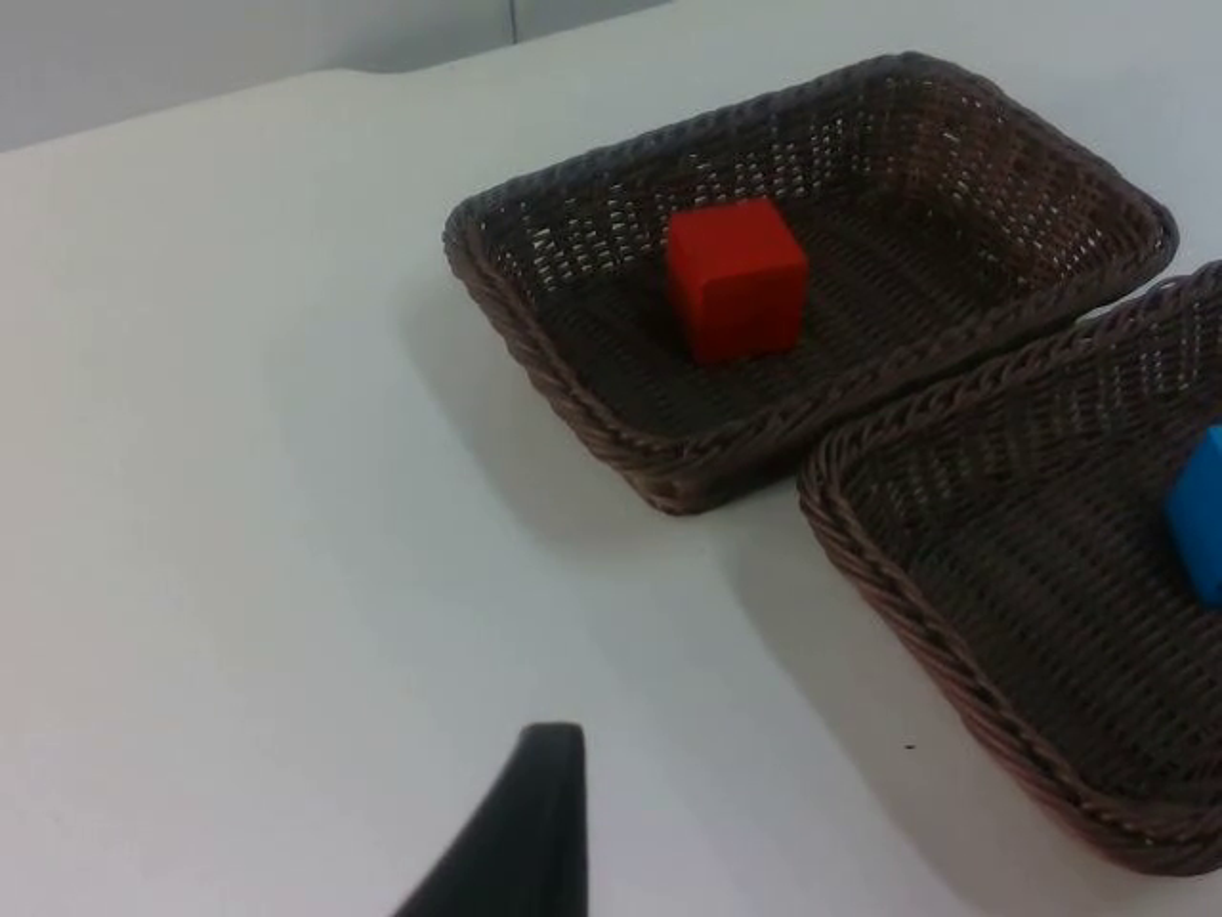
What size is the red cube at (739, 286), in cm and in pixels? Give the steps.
Physical size: about 6.8 cm
Endpoints: (726, 204), (751, 353)
Size in pixels = sqrt((751 - 726)^2 + (353 - 204)^2) = 151 px
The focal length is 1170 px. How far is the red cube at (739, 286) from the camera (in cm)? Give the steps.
Depth = focal length * physical size / size in pixels = 1170 * 6.8 / 151 = 52.7 cm
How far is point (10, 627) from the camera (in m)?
0.467
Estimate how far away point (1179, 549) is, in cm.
47.2
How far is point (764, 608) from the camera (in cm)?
47.1
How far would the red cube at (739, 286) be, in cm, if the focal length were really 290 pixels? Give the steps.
Depth = focal length * physical size / size in pixels = 290 * 6.8 / 151 = 13.1 cm
